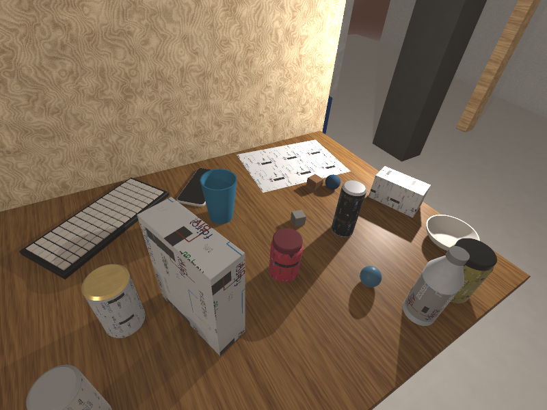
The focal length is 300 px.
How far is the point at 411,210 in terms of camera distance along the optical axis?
786 mm

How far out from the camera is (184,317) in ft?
1.767

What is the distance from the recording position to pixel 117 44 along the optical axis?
2.141 ft

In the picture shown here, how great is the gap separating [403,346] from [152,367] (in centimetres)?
42.3

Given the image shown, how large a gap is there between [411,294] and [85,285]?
21.40 inches

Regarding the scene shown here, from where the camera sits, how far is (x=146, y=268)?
2.050 feet

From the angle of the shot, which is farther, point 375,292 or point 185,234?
point 375,292

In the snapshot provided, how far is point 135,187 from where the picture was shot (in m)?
0.794

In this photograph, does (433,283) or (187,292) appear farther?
(433,283)

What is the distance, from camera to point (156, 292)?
0.586 meters

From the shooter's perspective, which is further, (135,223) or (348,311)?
(135,223)

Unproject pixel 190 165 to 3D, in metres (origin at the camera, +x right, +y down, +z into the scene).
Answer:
(-0.250, -0.120, 0.917)

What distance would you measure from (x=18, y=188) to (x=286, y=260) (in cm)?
65.4

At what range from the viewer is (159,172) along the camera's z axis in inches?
34.62

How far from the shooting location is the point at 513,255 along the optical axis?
1.690m

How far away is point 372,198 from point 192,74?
57.6 cm

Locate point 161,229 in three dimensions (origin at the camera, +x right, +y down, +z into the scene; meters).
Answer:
(-0.155, 0.034, 0.421)
